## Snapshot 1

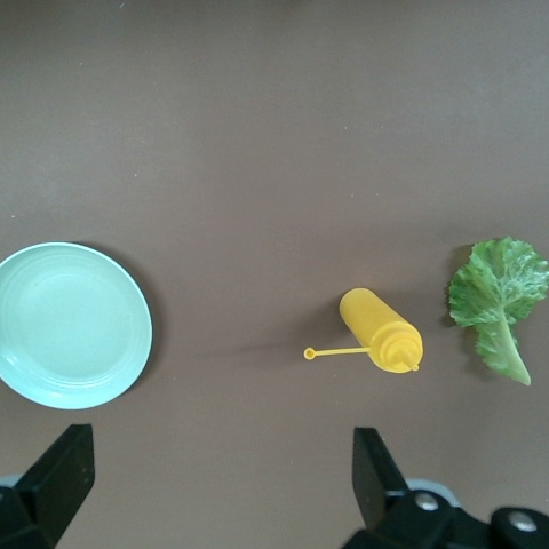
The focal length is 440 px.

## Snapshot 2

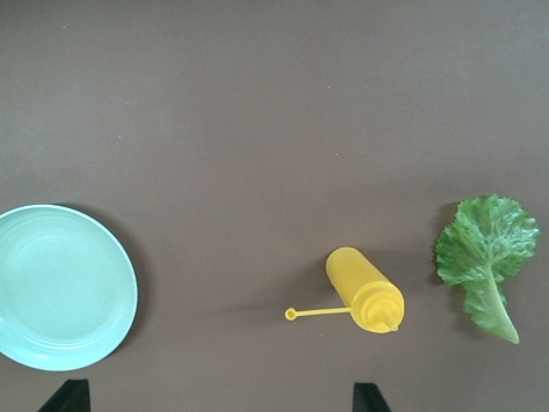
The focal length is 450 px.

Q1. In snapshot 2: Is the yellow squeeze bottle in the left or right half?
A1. right

